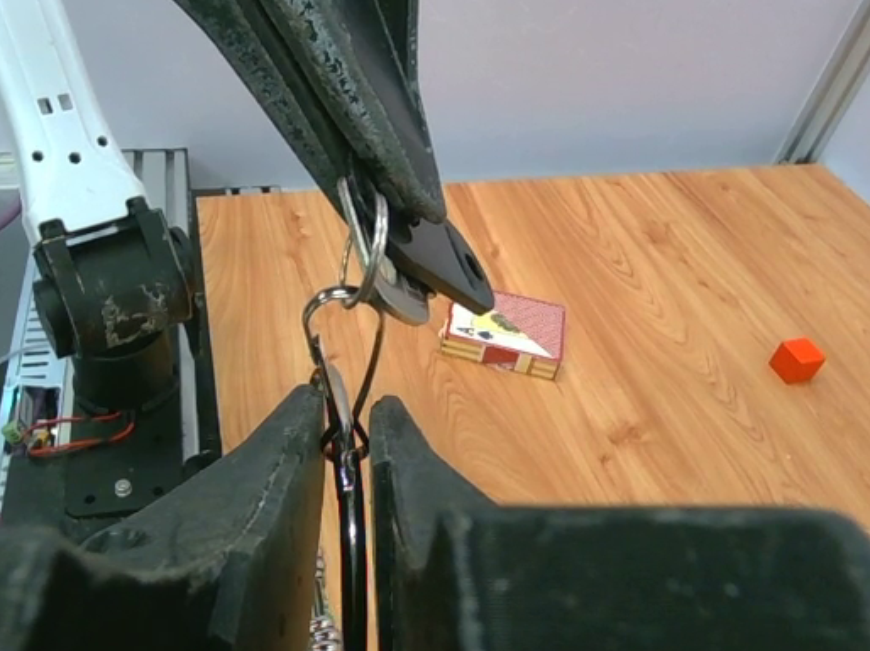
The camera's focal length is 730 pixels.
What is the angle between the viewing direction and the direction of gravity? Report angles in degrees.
46
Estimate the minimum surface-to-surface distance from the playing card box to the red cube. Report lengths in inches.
6.7
